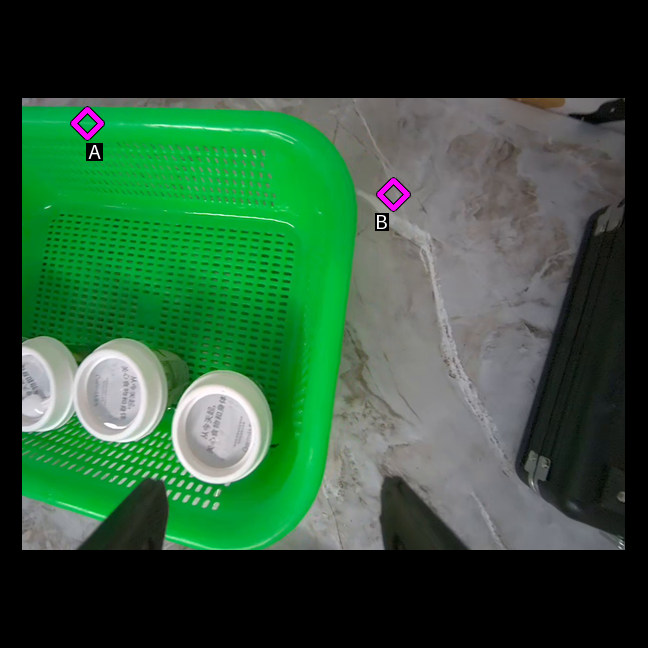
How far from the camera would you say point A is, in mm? 203 millimeters
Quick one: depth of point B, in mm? 293 millimeters
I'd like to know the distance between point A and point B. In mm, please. 253 millimeters
